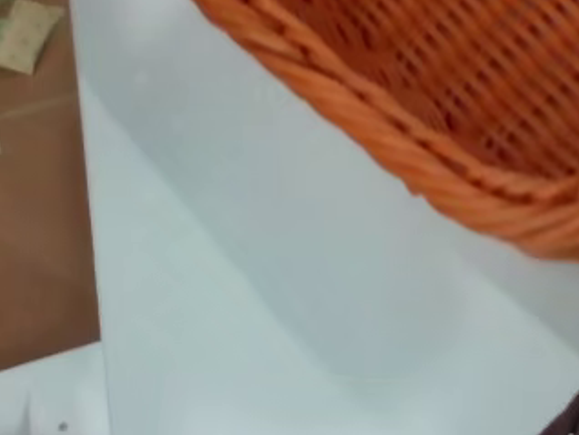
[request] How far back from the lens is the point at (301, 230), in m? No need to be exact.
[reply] The camera is 0.34 m from the point at (301, 230).
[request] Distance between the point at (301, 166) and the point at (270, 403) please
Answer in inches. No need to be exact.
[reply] 3 in or so.
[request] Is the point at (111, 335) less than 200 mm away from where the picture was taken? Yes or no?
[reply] No.
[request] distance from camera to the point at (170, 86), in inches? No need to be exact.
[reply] I'd estimate 15 in.
